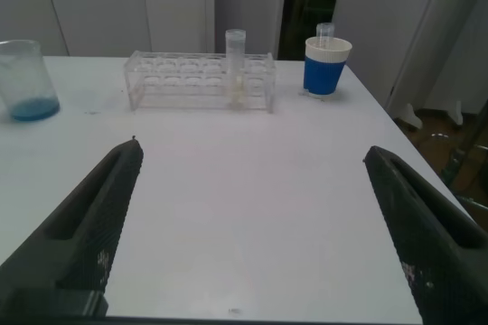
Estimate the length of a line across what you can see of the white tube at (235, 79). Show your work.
Actual size ≈ 12.5 cm
Endpoints: (235, 29), (235, 109)
Size in pixels = 109 − 29 = 80 px
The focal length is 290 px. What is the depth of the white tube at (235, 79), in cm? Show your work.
Distance from the camera = focal length × actual size ÷ size in pixels = 290 × 12.5 ÷ 80 = 45.3 cm
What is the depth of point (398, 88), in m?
1.574
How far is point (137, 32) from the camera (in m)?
1.341
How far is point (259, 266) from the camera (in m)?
0.273
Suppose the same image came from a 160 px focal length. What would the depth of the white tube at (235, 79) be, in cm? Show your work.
Distance from the camera = focal length × actual size ÷ size in pixels = 160 × 12.5 ÷ 80 = 25.0 cm
